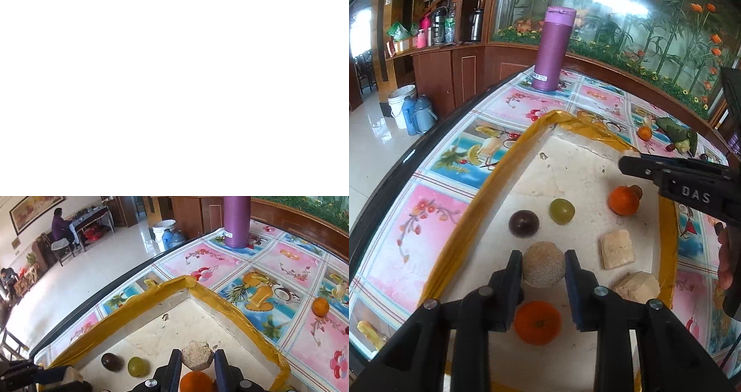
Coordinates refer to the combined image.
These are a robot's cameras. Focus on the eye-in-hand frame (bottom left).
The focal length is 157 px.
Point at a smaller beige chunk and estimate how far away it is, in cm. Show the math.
Position in the image: (197, 356)
Edges: (187, 344), (209, 367)
Size in the image = √((209 - 187)² + (367 - 344)²) = 32 px
Real size ≈ 2.4 cm
Distance from the camera = focal length · real size / size in the image = 157 · 2.4 / 32 = 11.8 cm
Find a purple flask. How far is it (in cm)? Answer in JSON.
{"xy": [236, 204], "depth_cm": 27.0}
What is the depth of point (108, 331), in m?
0.191
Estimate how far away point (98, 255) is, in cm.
228.4
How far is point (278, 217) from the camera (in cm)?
86.3
